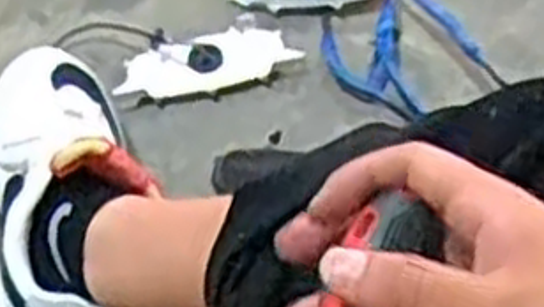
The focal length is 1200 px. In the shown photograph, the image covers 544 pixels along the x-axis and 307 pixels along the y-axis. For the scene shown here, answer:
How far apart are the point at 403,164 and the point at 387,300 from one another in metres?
0.060

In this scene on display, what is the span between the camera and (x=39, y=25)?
1.030m

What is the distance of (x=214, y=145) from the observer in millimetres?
947

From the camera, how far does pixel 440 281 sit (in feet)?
1.280

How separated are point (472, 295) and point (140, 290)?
386 millimetres

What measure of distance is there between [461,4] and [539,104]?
46.5 cm

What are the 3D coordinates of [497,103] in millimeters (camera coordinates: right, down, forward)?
(104, -23, 562)

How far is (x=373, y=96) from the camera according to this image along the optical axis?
0.961 m

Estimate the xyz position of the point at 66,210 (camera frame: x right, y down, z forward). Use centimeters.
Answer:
(-13.4, 3.7, 77.3)

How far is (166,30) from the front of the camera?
3.286 feet

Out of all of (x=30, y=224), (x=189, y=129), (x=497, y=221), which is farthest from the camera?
(x=189, y=129)

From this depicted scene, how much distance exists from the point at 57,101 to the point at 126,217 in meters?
0.162

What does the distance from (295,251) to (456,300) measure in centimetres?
8.3

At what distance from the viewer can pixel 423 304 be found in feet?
1.273

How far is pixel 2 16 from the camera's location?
3.379 feet

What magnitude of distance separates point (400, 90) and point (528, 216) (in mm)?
550

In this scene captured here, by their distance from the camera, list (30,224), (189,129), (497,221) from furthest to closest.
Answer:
(189,129)
(30,224)
(497,221)

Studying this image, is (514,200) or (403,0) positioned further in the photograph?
(403,0)

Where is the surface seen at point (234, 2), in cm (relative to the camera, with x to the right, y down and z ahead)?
(-3.2, -12.8, 102.1)

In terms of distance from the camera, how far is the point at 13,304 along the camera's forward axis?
768mm

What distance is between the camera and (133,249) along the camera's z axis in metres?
0.736

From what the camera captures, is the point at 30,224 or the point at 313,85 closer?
the point at 30,224

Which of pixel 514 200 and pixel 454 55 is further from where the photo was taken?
pixel 454 55
